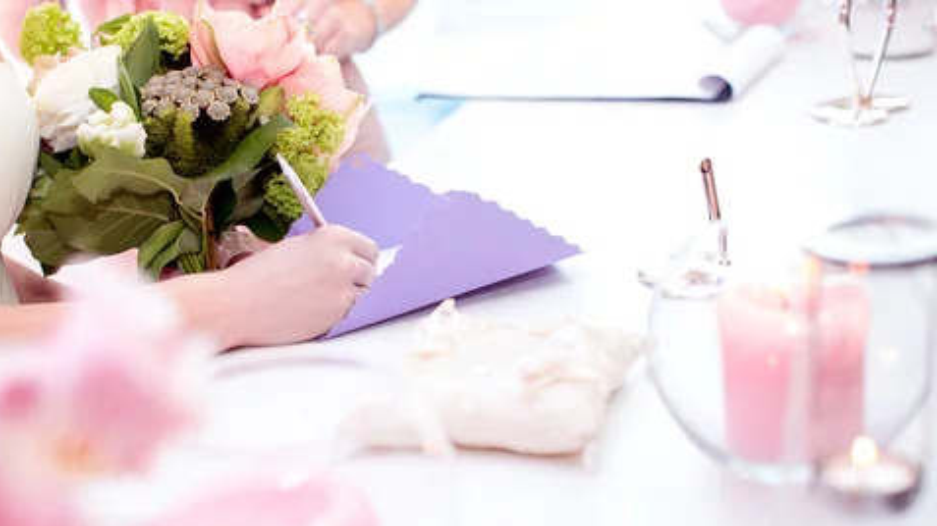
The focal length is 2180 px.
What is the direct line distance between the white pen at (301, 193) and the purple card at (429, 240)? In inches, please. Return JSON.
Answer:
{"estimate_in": 3.2}
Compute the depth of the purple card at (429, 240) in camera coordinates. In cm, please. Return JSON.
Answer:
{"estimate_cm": 126.0}
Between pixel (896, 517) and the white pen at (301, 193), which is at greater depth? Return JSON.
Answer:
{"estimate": "white pen at (301, 193)"}
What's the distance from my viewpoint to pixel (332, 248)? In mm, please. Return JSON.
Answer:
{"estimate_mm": 1279}
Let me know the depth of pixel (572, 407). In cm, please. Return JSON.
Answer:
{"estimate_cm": 106.1}
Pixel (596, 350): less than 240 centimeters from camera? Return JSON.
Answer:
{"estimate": true}
